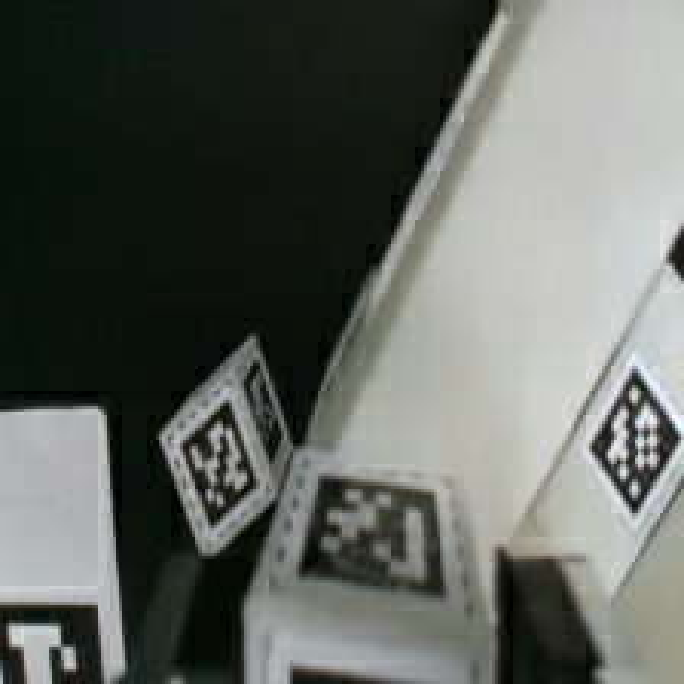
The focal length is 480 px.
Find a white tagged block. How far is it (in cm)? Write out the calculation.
Pixel: (364, 572)
Opposite edges: (261, 566), (474, 566)
Apparent span = 474 - 261 = 213 px
Physical span ≈ 2.7 cm
Depth = focal length · physical span / apparent span = 480 · 2.7 / 213 = 6.1 cm
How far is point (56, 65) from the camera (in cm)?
18.4
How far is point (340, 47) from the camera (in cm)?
17.5
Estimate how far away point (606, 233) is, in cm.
7.8
